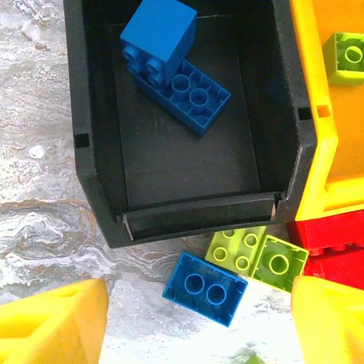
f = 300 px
Q: Does the gap between the lens and the lime lego seen at (350, 57) exceed 30 cm?
A: no
Q: Say which is more distant from the camera: point (76, 89) or the blue lego seen at (205, 287).
A: the blue lego seen at (205, 287)
Q: Under 34 cm from the camera, the yellow container seen at (327, 152)?
A: yes
Q: Estimate the real-world distance between the black container seen at (80, 113) and the blue lego seen at (205, 287).
A: approx. 13.3 cm
Q: What's the distance from my viewpoint to the black container seen at (80, 113)?
A: approx. 14.7 cm
Q: Quick check: how far is point (292, 27) from the lime lego seen at (350, 57)?
A: approx. 9.4 cm
Q: For this image, determine the depth of point (217, 64).
A: approx. 23.2 cm
Q: Give me the range from the camera to point (329, 140).
A: approx. 14.7 cm
